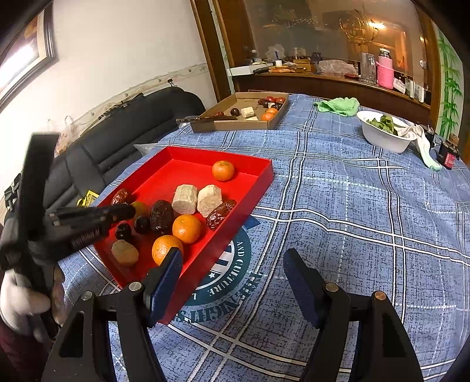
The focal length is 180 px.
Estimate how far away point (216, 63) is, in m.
1.112
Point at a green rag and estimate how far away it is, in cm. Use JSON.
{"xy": [343, 106], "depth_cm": 41.3}
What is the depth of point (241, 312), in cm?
13.7
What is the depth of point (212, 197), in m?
0.214
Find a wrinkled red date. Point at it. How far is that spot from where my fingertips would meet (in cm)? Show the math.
Where the fingertips would meet: pixel (233, 252), depth ≈ 12.9 cm
Wrinkled red date: pixel (221, 211), depth ≈ 20.1 cm
Ahead = object depth − fingertip depth = 20.1 − 12.9 = 7.2 cm
Right of the fingertips ≈ -1.4 cm
Down from the fingertips ≈ -2.7 cm
Straight-line distance = √(ahead² + right² + down²) = √(7.2² + (-1.4)² + (-2.7)²) = 7.8 cm
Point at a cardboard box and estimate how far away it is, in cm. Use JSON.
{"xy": [240, 100], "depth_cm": 60.1}
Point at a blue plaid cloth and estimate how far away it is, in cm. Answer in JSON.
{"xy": [366, 215], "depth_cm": 18.0}
